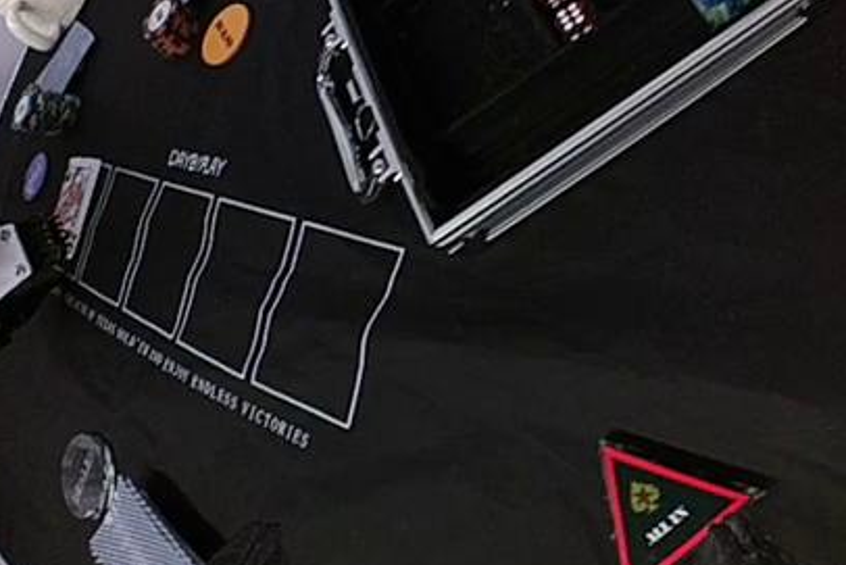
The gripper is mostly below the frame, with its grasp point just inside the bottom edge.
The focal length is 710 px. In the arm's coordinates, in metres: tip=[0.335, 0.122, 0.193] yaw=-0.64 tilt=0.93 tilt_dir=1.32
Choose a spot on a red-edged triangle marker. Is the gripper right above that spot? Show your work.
Red-edged triangle marker: at (663, 509)
Where the gripper would land: (713, 490)
Gap right in the image ≈ -0.019 m
Gap up in the image ≈ -0.006 m
Image right, in the arm's axes = (cos(yaw), sin(yaw)) = (cos(-0.64), sin(-0.64)) = (0.802, -0.597)
Image up, in the arm's axes = (-sin(yaw), cos(yaw)) = (0.597, 0.802)
Move = gap right · image right + gap up · image up = -0.019 · (0.802, -0.597) + (-0.006) · (0.597, 0.802) = (-0.019, 0.007) m
Target = tip + move = (0.335, 0.122) + (-0.019, 0.007) = (0.316, 0.129) m
Distance to move = √((-0.019)² + 0.007²) = 0.02025 m
Lined up (within 0.02 m)? 0.02025 ≥ 0.02, so no
